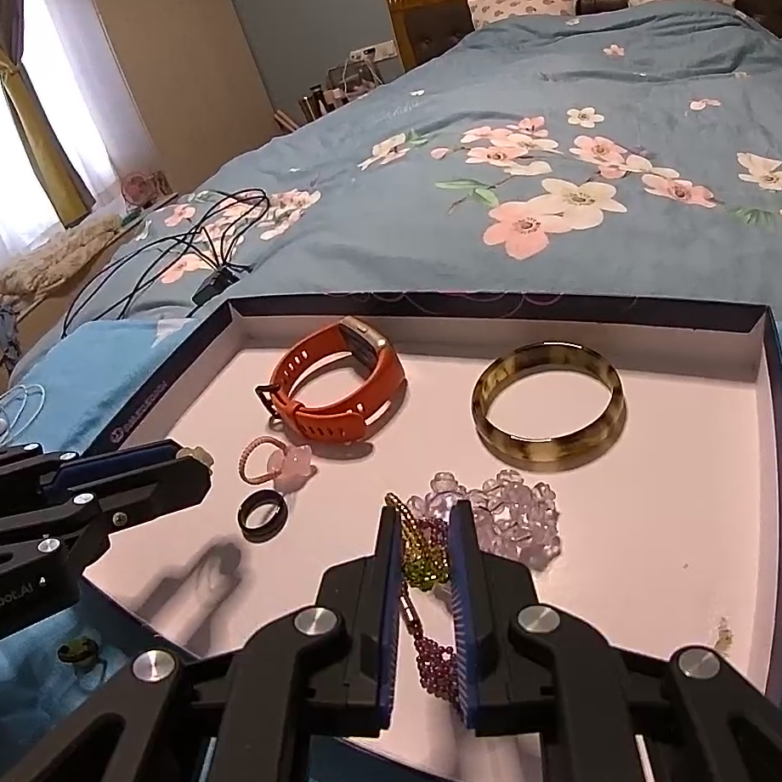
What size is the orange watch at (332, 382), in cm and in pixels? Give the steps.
Actual size: about 6.0 cm
Edge pixels: (296, 432), (373, 328)
Size in the image = sqrt((373 - 296)^2 + (432 - 328)^2) = 129 px
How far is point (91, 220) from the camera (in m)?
1.988
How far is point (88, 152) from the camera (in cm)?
203.7
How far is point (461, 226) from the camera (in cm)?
47.4
